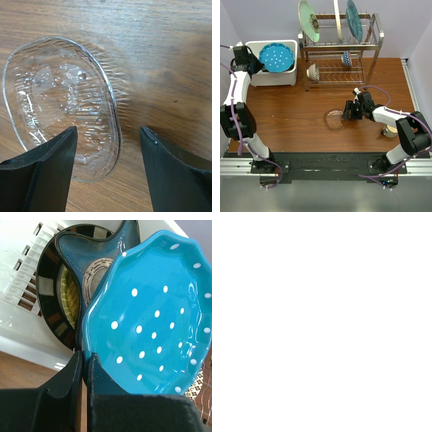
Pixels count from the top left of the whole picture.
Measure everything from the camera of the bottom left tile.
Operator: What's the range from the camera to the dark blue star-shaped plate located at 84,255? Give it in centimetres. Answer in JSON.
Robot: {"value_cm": 23.9}
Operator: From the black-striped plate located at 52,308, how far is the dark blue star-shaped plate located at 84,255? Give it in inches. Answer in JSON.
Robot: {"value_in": 3.5}
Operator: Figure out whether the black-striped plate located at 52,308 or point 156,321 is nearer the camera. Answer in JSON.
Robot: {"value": "point 156,321"}
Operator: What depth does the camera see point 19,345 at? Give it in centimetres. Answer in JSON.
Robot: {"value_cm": 15.7}
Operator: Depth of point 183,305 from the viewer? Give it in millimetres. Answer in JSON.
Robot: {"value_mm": 213}
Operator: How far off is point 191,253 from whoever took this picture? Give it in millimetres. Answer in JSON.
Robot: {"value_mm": 181}
